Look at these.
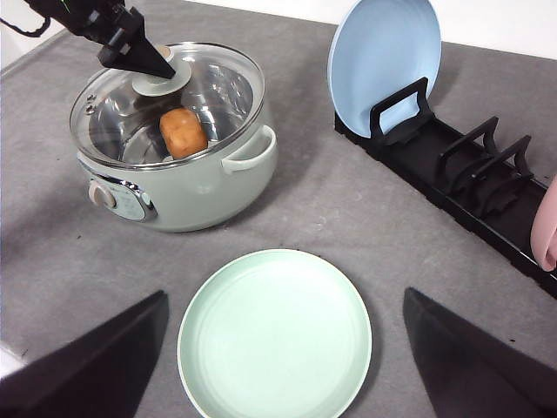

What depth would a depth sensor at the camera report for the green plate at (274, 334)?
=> 0.427m
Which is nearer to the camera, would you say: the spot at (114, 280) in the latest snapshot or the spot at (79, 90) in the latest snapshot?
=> the spot at (114, 280) in the latest snapshot
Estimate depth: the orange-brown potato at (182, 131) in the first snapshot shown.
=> 0.507m
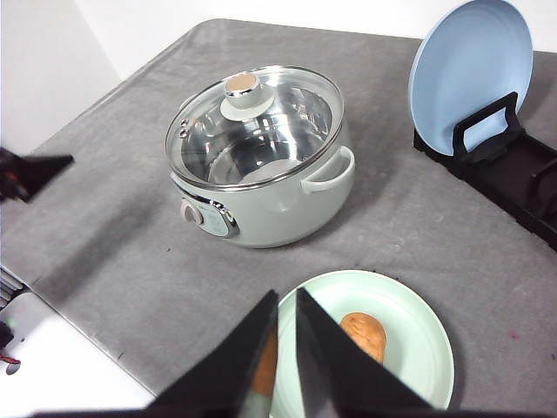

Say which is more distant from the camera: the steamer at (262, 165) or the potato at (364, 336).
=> the steamer
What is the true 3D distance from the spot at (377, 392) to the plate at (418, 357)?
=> 0.380m
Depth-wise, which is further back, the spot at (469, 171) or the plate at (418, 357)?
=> the spot at (469, 171)
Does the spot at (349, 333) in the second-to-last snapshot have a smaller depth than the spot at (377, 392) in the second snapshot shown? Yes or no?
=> no
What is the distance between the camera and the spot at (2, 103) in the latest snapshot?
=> 1.308m
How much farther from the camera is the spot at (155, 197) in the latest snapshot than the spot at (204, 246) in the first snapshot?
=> 0.153m
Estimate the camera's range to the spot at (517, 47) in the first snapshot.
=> 0.706m
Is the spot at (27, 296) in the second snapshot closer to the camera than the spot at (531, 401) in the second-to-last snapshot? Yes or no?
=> no
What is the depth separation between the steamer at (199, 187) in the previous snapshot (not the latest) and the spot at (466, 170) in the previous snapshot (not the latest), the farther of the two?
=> 0.075m
